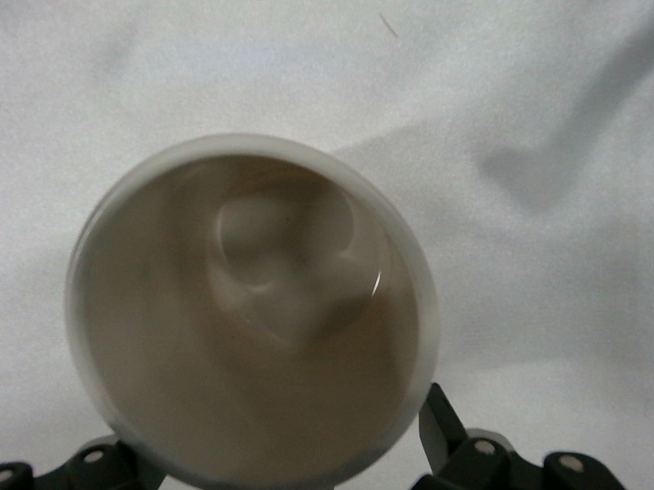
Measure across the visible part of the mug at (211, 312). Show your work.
Physical size ≈ 13.2 cm
Opposite edges: (65, 312), (437, 312)
Size in pixels = 437 - 65 = 372 px
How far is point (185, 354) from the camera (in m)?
0.14
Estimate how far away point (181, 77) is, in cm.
16.8
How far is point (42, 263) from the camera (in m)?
0.19
